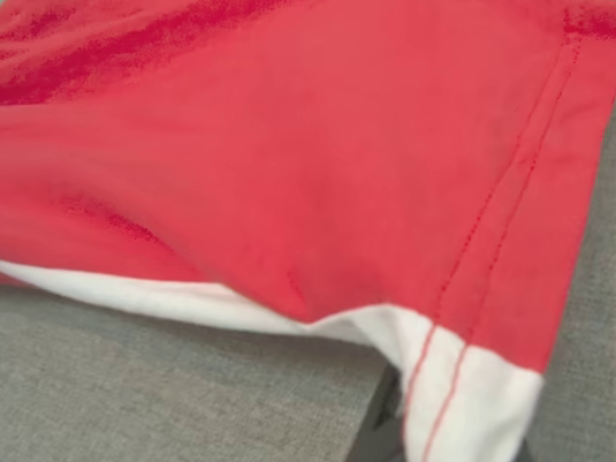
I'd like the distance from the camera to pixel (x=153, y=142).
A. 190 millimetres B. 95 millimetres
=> A
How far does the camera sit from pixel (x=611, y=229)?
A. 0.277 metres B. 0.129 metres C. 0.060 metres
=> B
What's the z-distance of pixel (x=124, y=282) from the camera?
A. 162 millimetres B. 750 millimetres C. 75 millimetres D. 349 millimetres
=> A
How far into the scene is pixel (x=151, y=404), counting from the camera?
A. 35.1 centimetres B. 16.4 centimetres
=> B
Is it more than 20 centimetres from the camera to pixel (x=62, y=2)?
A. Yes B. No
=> A
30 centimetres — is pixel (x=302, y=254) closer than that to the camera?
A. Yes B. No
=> A
